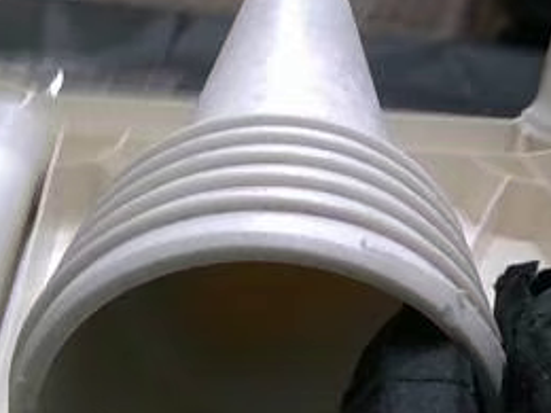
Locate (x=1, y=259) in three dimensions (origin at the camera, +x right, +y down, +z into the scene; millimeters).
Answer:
(-95, 19, 316)

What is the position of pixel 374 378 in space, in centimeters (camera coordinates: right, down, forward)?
(0.9, 1.5, 7.6)

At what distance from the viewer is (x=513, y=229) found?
16.48 inches

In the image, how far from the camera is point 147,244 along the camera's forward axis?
0.083 m

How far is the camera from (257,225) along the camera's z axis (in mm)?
82

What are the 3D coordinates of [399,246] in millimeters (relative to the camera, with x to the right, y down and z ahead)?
(12, 4, 84)

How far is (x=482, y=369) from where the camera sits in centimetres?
8.1

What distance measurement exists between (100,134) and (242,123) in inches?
12.82

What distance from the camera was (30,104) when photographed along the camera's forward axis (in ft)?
1.385

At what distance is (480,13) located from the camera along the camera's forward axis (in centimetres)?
93.5

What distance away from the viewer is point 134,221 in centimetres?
8.8

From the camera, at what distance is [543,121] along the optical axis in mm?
461

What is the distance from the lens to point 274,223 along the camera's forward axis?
0.269 ft
